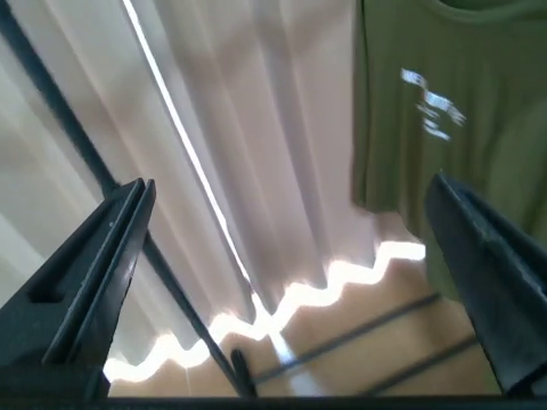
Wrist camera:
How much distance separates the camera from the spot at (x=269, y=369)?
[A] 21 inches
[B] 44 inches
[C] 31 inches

[B] 44 inches

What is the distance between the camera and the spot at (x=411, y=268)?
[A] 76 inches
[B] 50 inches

[B] 50 inches

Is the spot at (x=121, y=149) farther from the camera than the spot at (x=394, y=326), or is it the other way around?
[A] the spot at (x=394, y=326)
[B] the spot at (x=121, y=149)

[A] the spot at (x=394, y=326)

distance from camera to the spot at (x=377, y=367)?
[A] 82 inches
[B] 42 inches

[B] 42 inches

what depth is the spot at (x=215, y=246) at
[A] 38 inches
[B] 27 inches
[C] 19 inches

[A] 38 inches

